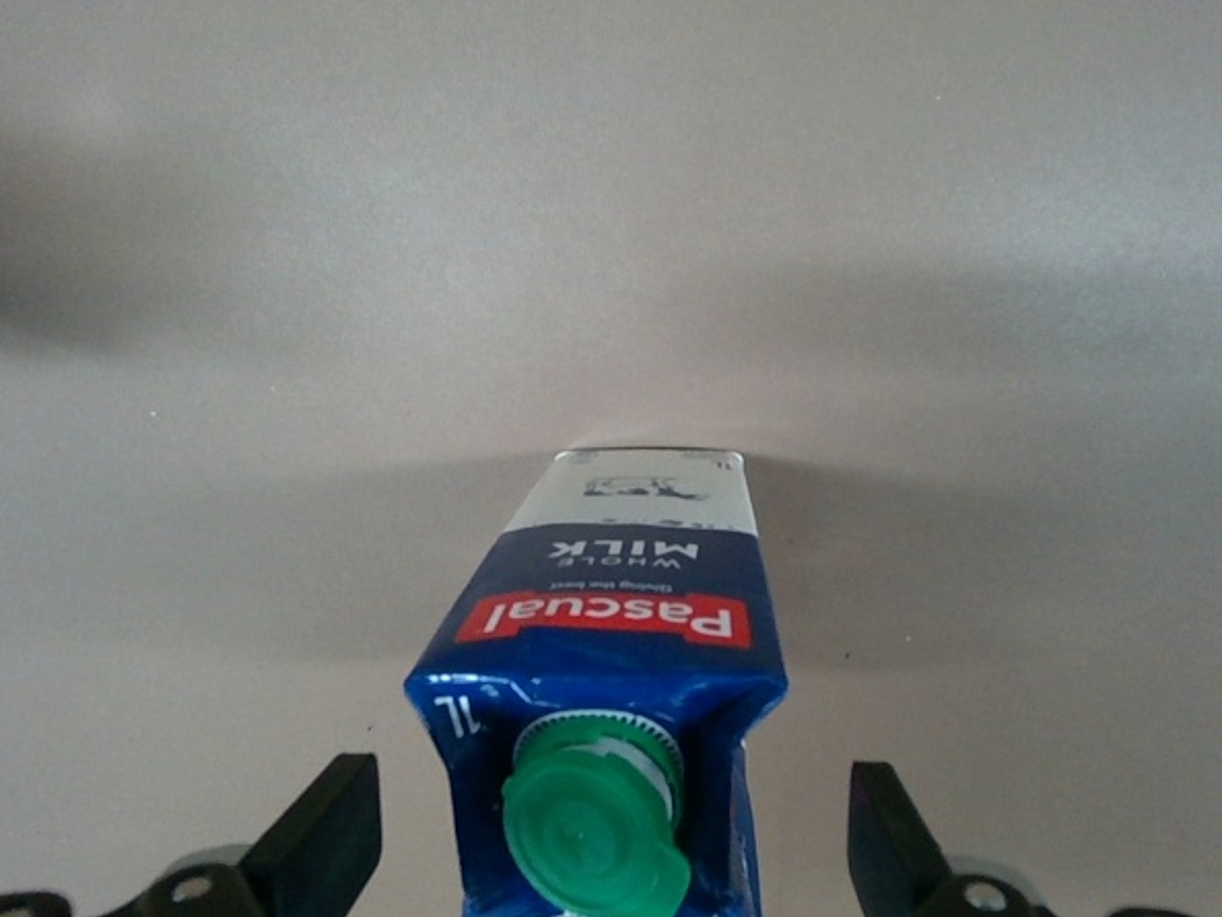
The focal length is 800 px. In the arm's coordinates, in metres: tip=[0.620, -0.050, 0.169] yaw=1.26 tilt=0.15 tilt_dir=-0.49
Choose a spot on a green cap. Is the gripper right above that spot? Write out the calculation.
Green cap: pixel (592, 792)
Where the gripper would land: (615, 805)
Offset right in the image ≈ 0.000 m
Offset up in the image ≈ 0.023 m
Image right, in the arm's axes = (cos(yaw), sin(yaw)) = (cos(1.26), sin(1.26)) = (0.306, 0.952)
Image up, in the arm's axes = (-sin(yaw), cos(yaw)) = (-0.952, 0.306)
Move = offset right · image right + offset up · image up = 0.000 · (0.306, 0.952) + 0.023 · (-0.952, 0.306) = (-0.022, 0.007) m
New position = tip + move = (0.620, -0.050) + (-0.022, 0.007) = (0.598, -0.043) m
Distance to move = √((-0.022)² + 0.007²) = 0.023 m
Lined up (within 0.02 m)? 0.023 ≥ 0.02, so no
